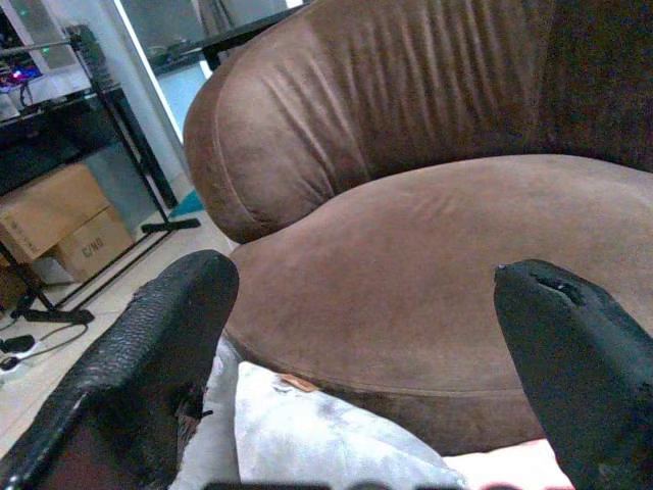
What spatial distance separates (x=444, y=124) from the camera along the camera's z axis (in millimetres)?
766

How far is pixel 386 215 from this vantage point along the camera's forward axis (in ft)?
1.985

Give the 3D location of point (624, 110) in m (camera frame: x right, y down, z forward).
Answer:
(0.414, -0.186, 0.581)

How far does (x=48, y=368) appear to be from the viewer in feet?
4.257

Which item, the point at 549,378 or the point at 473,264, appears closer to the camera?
the point at 549,378

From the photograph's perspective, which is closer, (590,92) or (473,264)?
(473,264)

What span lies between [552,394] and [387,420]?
0.337 meters

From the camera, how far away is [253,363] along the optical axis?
20.86 inches

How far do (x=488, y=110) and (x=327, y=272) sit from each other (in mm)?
442

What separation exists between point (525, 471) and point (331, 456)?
170mm

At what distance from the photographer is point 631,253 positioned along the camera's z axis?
42.0cm

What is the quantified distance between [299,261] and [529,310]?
50.3cm

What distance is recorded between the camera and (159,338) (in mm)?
65

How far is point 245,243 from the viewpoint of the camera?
0.762 m

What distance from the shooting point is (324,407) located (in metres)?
0.404

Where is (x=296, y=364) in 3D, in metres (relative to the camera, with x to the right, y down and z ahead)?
(-0.038, 0.141, 0.479)

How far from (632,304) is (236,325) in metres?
0.449

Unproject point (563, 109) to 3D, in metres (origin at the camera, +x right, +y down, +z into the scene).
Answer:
(0.377, -0.214, 0.665)

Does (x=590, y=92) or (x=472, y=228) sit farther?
(x=590, y=92)

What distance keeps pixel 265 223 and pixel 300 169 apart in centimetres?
12.0

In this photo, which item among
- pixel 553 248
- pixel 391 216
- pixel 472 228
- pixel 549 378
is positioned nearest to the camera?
pixel 549 378

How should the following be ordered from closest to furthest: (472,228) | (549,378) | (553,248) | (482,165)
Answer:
(549,378)
(553,248)
(472,228)
(482,165)

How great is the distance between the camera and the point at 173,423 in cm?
6.8
